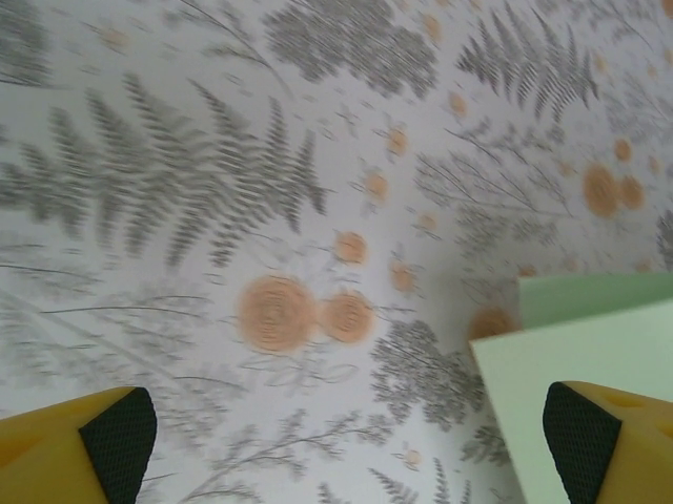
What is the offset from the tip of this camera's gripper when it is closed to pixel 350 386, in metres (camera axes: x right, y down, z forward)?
(0.004, 0.040, 0.133)

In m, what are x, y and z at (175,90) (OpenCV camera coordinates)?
(-0.085, -0.084, 0.210)

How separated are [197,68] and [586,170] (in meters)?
0.305

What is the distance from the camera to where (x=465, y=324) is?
26.4 centimetres

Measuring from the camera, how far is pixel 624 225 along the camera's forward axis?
346 millimetres

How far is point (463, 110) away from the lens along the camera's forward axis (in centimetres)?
28.9

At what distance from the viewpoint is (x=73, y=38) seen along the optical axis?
0.637 feet

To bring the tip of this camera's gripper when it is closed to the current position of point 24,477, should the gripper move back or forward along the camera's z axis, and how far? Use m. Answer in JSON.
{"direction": "back", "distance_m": 0.035}

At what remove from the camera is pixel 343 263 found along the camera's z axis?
0.235m

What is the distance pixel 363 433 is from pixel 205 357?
96 millimetres

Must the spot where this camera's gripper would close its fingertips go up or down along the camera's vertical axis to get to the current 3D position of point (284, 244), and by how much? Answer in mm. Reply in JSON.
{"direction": "up", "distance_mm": 39}

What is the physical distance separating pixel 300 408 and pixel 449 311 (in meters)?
0.111

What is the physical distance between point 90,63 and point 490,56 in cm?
26.6

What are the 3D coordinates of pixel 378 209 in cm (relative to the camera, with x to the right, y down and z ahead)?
(2.3, -2.6, 24.9)

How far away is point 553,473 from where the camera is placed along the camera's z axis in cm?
19.6

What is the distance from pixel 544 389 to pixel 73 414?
0.626ft

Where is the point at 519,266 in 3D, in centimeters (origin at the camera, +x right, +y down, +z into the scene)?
(12.8, 1.0, 29.0)

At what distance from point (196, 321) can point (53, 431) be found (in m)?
0.130

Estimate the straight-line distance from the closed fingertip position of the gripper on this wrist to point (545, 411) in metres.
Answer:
0.046

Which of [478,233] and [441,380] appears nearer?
[441,380]

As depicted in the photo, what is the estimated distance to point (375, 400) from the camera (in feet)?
0.759

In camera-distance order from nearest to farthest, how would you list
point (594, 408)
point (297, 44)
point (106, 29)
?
point (594, 408) → point (106, 29) → point (297, 44)

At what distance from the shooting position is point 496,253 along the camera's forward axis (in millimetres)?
283

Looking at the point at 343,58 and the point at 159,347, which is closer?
the point at 159,347

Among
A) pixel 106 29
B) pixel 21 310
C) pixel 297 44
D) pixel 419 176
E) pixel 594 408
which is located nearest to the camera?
pixel 594 408

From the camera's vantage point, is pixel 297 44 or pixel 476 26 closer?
pixel 297 44

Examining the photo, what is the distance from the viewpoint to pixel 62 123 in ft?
0.615
